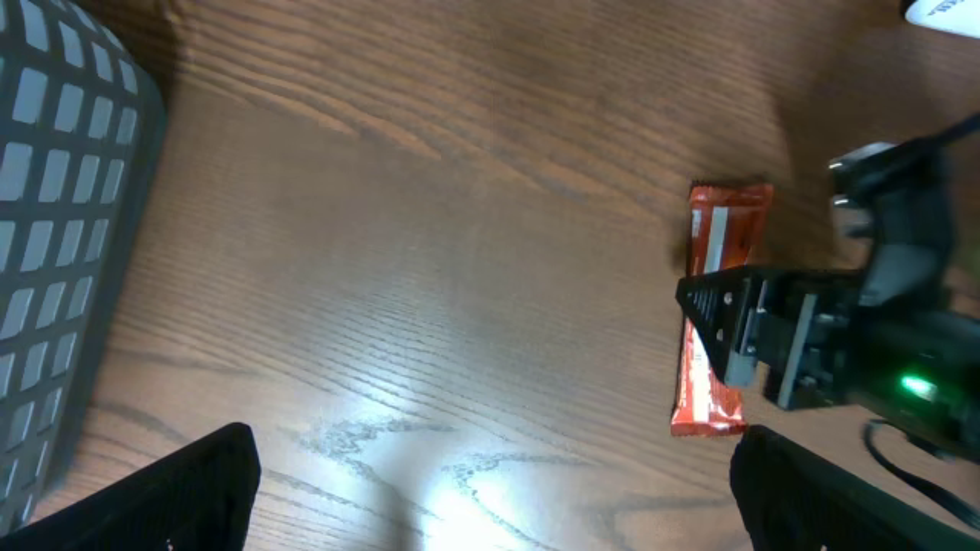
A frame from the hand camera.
Operator: Would the gripper still be short of the red wrapper after advancing 66cm in the direction it points? (Y/N)
Robot: N.
Operator: L/R offset to the red wrapper from the tips? Use a full sentence.
Robot: The horizontal offset in the image from the tool tip to the red wrapper is 16.8cm right.
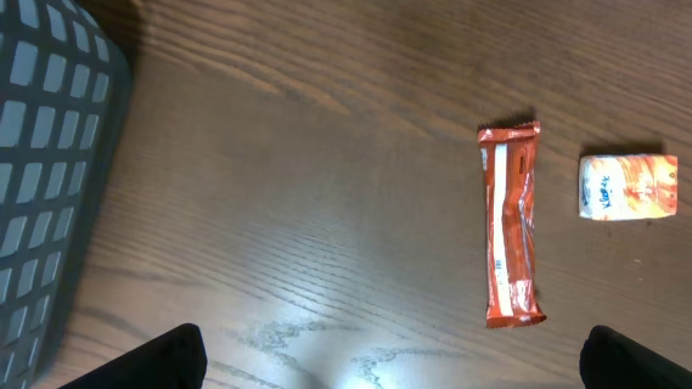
Operator: Would the gripper still be short of the packet @ (628, 182) after advancing 10cm in the direction it points? (Y/N)
Robot: Y.
Operator: L/R offset to the red wrapper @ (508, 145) from the tips? Use a full sentence.
Robot: The horizontal offset in the image from the tool tip to the red wrapper is 10.1cm right.
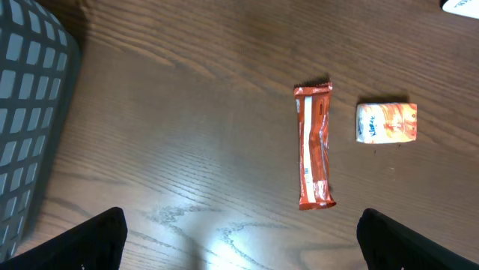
Operator: Would the gripper still be short of the red wrapper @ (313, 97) after advancing 12cm in the direction it points? (Y/N)
Robot: Y.
Operator: L/R offset to the red wrapper from the tips? Use a full sentence.
Robot: The horizontal offset in the image from the tool tip to the red wrapper is 10.1cm right.
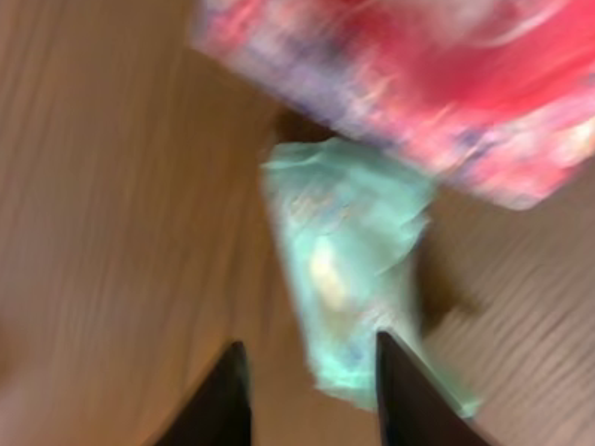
Operator: Would the gripper still be short of the pale green packet after advancing 6cm in the direction it points? (Y/N)
Robot: Y.
Operator: L/R offset to the pale green packet from the tips? Use a full sentence.
Robot: The horizontal offset in the image from the tool tip to the pale green packet is 1.8cm right.
